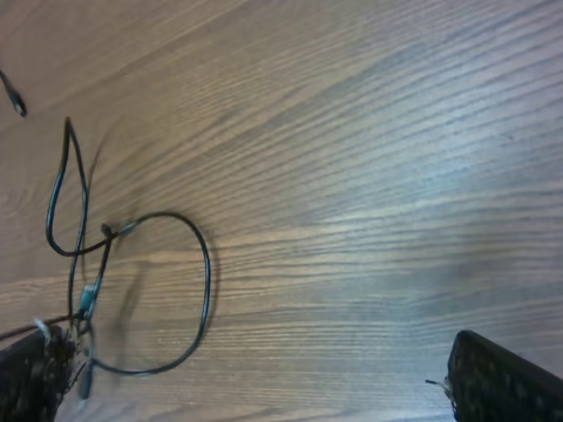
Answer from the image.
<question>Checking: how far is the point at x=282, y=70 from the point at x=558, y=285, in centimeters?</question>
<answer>27.3 centimeters</answer>
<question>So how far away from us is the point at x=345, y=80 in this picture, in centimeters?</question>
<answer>32.2 centimeters</answer>
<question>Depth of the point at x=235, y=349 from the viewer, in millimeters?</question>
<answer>373 millimeters</answer>
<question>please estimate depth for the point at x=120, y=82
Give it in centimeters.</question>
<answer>42.2 centimeters</answer>
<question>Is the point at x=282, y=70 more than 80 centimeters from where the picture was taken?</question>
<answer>no</answer>
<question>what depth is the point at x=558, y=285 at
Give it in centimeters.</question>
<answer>27.0 centimeters</answer>
